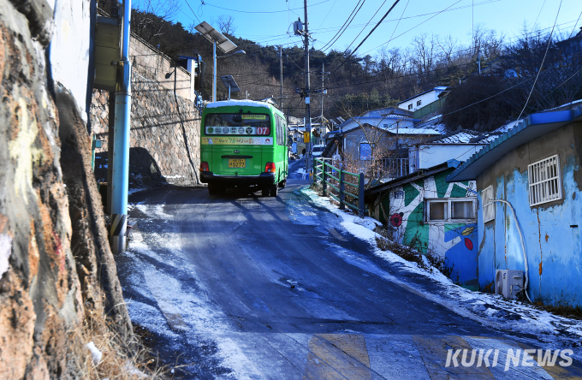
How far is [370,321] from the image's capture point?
19.4 ft

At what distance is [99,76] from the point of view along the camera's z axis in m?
8.16

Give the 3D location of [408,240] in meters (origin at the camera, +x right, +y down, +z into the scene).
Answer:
(4.54, 1.97, 16.84)

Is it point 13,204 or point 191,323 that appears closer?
point 13,204

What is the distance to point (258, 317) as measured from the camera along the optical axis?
19.1 feet

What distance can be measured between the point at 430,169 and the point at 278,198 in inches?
226

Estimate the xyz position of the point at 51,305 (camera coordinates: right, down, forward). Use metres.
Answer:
(-1.66, 0.80, 3.02)

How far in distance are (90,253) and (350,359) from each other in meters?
2.79

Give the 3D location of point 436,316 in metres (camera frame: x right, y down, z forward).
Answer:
(2.11, 1.83, 6.32)

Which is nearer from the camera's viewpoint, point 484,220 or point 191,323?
point 191,323

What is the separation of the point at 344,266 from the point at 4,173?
262 inches

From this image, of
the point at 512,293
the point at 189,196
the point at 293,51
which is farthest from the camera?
the point at 293,51

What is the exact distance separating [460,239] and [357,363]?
13.1m

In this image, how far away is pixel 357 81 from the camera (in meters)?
51.0

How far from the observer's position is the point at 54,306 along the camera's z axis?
305cm

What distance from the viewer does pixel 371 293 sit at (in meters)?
7.13

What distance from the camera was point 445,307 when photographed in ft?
22.2

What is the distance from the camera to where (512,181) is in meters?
9.67

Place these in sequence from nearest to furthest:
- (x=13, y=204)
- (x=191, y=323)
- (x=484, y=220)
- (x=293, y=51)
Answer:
1. (x=13, y=204)
2. (x=191, y=323)
3. (x=484, y=220)
4. (x=293, y=51)

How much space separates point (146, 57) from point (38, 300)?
19.8 m

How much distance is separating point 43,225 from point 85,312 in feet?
3.32

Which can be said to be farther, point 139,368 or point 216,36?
point 216,36

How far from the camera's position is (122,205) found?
306 inches
